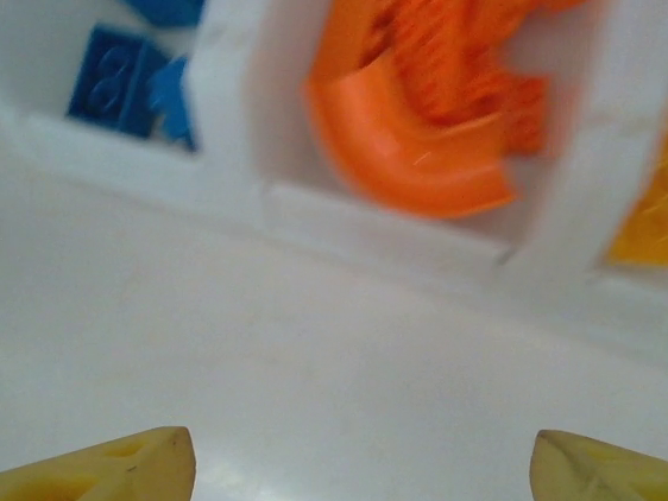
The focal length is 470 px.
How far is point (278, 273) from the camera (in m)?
0.226
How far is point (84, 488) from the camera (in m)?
0.071
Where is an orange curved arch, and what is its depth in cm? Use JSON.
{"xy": [421, 169], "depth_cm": 17.1}
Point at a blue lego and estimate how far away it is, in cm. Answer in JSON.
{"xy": [109, 100], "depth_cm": 22.1}
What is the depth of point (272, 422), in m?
0.222
